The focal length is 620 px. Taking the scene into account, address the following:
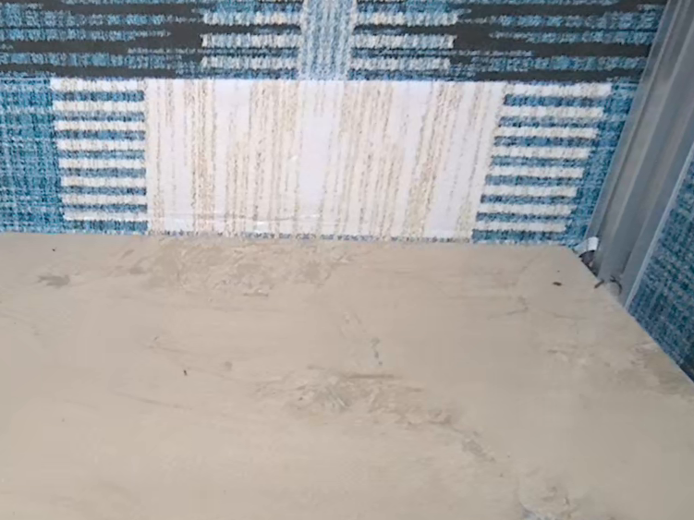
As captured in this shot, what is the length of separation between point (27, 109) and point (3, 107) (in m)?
0.02

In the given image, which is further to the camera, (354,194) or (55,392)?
(354,194)

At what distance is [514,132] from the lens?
503 millimetres

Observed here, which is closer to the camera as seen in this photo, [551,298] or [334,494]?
[334,494]

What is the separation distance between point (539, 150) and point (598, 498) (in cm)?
26.6

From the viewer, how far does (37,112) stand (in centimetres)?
43.4

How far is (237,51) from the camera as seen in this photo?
444 mm

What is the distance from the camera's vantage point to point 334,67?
460 mm

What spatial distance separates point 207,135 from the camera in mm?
464

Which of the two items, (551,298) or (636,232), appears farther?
(636,232)

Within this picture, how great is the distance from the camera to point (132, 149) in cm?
45.9

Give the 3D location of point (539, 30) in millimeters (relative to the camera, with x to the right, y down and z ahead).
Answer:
(117, -138, 475)

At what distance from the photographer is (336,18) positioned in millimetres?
448

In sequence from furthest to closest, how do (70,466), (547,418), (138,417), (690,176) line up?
(690,176)
(547,418)
(138,417)
(70,466)

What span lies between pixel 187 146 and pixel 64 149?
9.5 centimetres

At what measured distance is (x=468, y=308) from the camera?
0.43m

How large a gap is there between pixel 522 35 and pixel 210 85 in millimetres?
209

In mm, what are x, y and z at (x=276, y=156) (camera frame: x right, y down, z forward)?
(-56, -71, 478)

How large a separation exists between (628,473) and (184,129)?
335 mm

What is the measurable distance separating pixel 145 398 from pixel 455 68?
30.3 cm

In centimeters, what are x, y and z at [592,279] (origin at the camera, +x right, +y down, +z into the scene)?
(15.5, 1.5, 47.9)

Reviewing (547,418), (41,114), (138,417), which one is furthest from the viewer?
(41,114)

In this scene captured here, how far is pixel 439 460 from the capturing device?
310 mm
